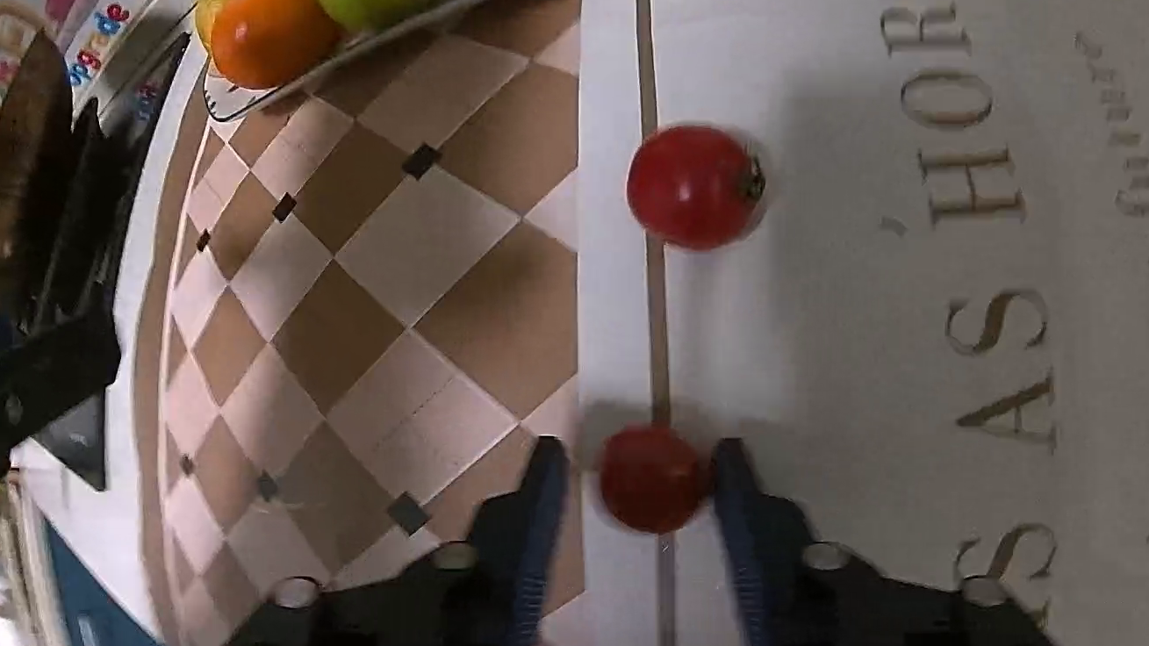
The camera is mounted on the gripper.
Operator: How wide does the hand have to open to take the smaller red tomato at (654,481)? Tell me briefly.
Robot: Somewhere near 0.027 m.
Operator: How far would I have to move to get from the smaller red tomato at (654,481) to the larger red tomato at (694,187) in a straight line? Tell me briefly.
Robot: 0.067 m or so.
